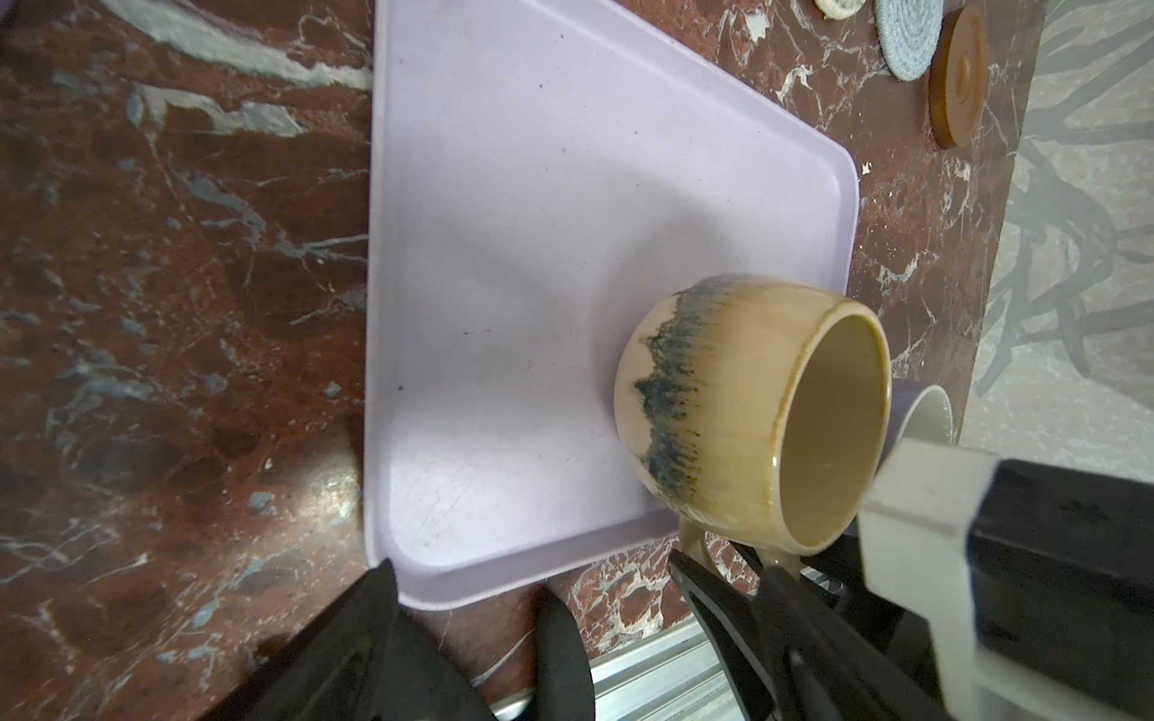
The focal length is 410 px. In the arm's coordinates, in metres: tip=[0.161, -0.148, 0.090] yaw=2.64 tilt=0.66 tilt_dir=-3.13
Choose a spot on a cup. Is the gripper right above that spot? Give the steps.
Cup: pixel (751, 389)
Where the gripper would land: (454, 468)
Gap right in the image ≈ 0.068 m
Gap up in the image ≈ 0.036 m
Image right, in the arm's axes = (cos(yaw), sin(yaw)) = (cos(2.64), sin(2.64)) = (-0.877, 0.481)
Image up, in the arm's axes = (-sin(yaw), cos(yaw)) = (-0.481, -0.877)
Move = gap right × image right + gap up × image up = 0.068 × (-0.877, 0.481) + 0.036 × (-0.481, -0.877) = (-0.077, 0.001) m
Goal = tip + move = (0.161, -0.148) + (-0.077, 0.001) = (0.084, -0.147) m
Distance to move = √((-0.077)² + 0.001²) = 0.077 m
Lined up (within 0.02 m)? 0.077 ≥ 0.02, so no
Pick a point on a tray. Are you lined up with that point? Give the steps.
Tray: pixel (586, 173)
Where the gripper would land: (454, 468)
Gap right in the image ≈ 0.061 m
Gap up in the image ≈ 0.111 m
Image right, in the arm's axes = (cos(yaw), sin(yaw)) = (cos(2.64), sin(2.64)) = (-0.877, 0.481)
Image up, in the arm's axes = (-sin(yaw), cos(yaw)) = (-0.481, -0.877)
Move = gap right × image right + gap up × image up = 0.061 × (-0.877, 0.481) + 0.111 × (-0.481, -0.877) = (-0.107, -0.068) m
Goal = tip + move = (0.161, -0.148) + (-0.107, -0.068) = (0.054, -0.216) m
Distance to move = √((-0.107)² + (-0.068)²) = 0.127 m
Lined up (within 0.02 m)? 0.127 ≥ 0.02, so no
